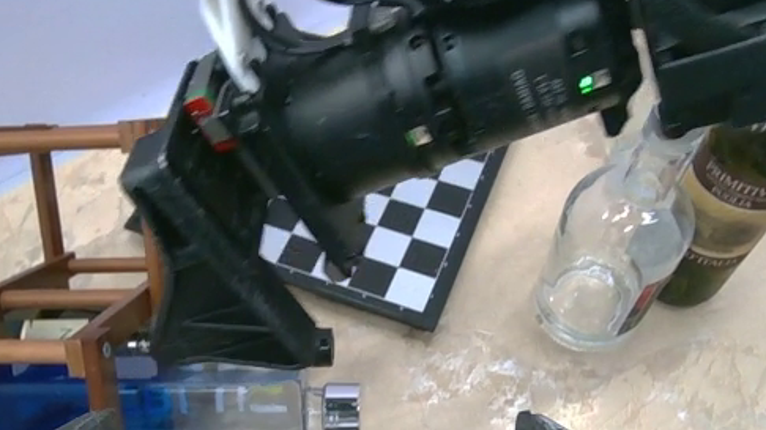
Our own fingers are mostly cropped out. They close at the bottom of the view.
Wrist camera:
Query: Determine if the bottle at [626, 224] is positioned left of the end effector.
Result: No
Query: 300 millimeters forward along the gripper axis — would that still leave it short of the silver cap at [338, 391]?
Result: No
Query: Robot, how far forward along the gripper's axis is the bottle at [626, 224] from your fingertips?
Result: 0.274 meters forward.
